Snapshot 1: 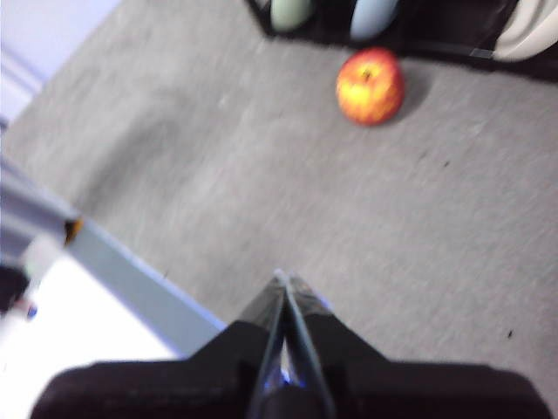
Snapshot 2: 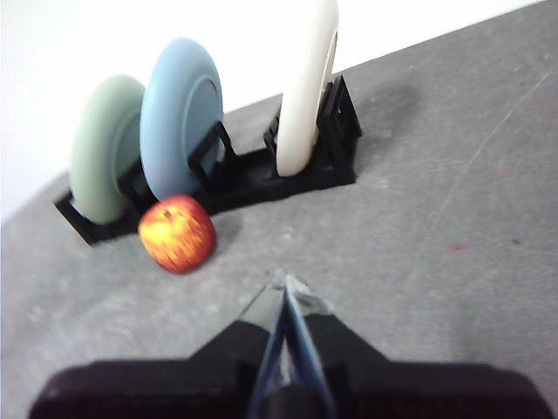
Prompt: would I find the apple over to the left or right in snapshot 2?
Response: left

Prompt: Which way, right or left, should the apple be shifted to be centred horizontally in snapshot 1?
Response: left

